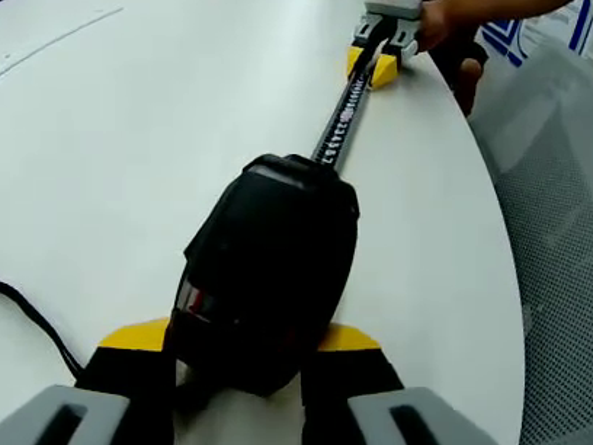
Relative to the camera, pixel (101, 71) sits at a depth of 23.6 centimeters.
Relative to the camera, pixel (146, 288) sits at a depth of 13.6 centimeters.
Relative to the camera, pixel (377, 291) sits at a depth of 17.1 centimeters.
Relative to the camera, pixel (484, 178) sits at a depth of 28.2 centimeters.
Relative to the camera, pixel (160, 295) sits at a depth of 13.6 centimeters.
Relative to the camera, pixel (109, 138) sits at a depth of 18.6 centimeters.
